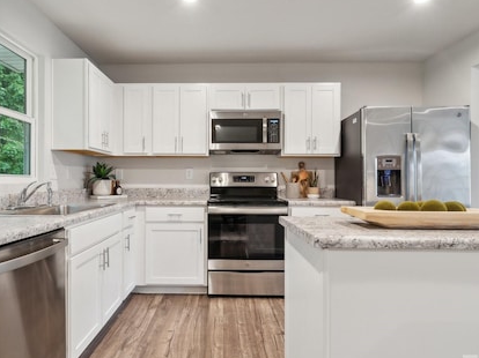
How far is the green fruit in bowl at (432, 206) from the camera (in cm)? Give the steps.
Opposite edges: (420, 207), (447, 207)
Actual span ≈ 9.5 cm
Span in the image = 447 - 420 = 27 px
Focal length ≈ 350 px
Depth = focal length · actual span / span in the image = 350 · 9.5 / 27 = 123.1 cm
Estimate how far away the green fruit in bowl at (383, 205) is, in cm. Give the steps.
Opposite edges: (373, 205), (396, 206)
Actual span ≈ 8.5 cm
Span in the image = √((396 - 373)² + (206 - 205)²) = 23 px
Depth = focal length · actual span / span in the image = 350 · 8.5 / 23 = 129.3 cm
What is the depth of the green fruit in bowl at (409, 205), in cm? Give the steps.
Opposite edges: (397, 205), (419, 206)
Actual span ≈ 8.2 cm
Span in the image = √((419 - 397)² + (206 - 205)²) = 22 px
Depth = focal length · actual span / span in the image = 350 · 8.2 / 22 = 130.5 cm
